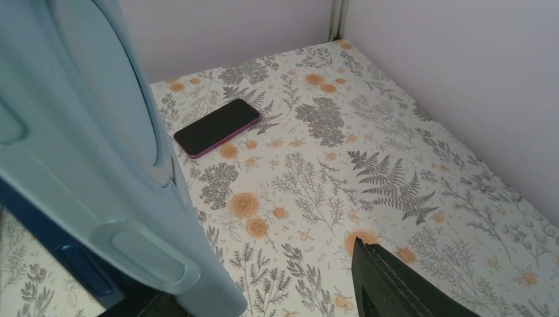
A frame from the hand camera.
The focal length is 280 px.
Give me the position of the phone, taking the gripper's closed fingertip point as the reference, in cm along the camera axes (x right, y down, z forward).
(-12.7, -8.4, 39.7)
